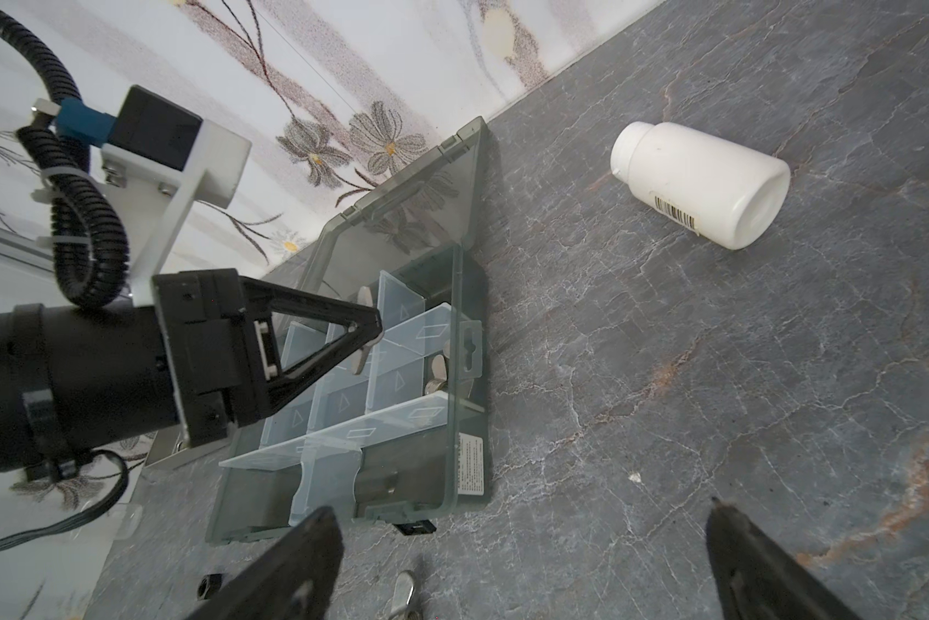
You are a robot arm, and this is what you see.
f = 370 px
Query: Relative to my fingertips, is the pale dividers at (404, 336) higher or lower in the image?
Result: Higher.
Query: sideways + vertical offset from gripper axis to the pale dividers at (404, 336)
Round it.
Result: 10 cm to the left; 6 cm down.
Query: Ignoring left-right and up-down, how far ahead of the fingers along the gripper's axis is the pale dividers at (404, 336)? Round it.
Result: 21 cm.
